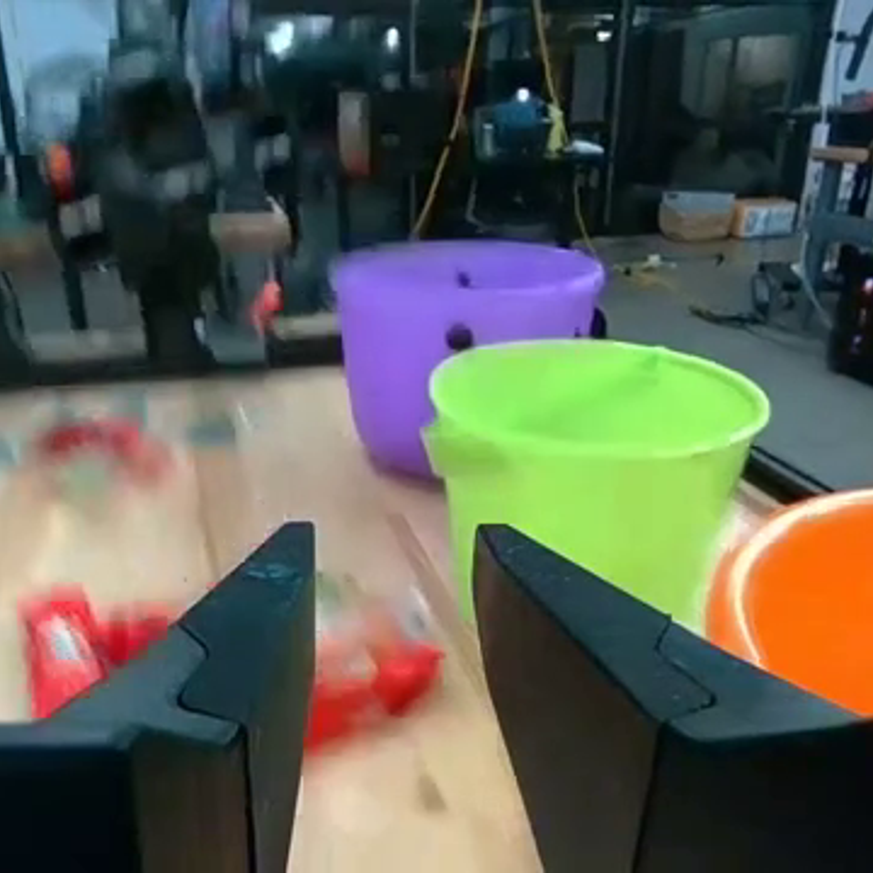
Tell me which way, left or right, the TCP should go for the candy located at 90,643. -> left
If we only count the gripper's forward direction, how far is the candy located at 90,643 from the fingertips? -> ~21.0 centimeters
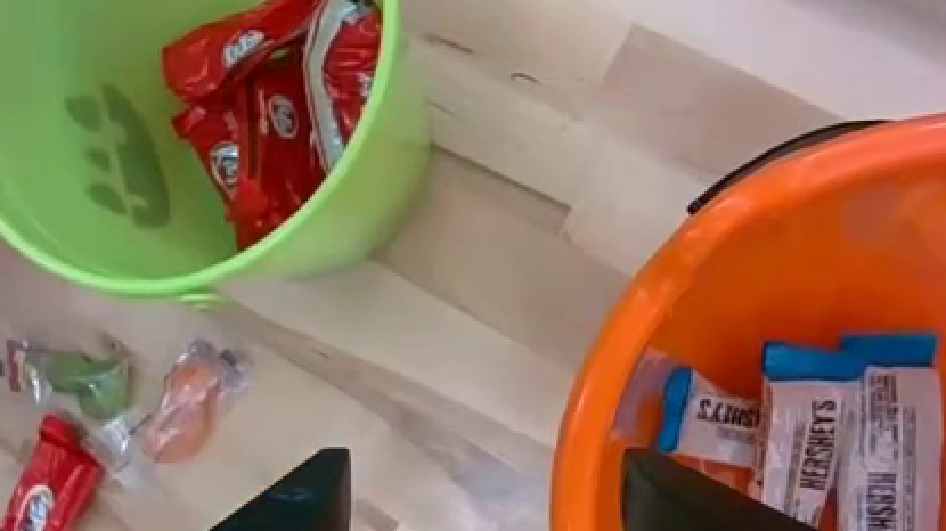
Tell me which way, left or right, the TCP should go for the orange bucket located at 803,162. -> right
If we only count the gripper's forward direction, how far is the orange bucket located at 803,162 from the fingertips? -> ~6.0 centimeters
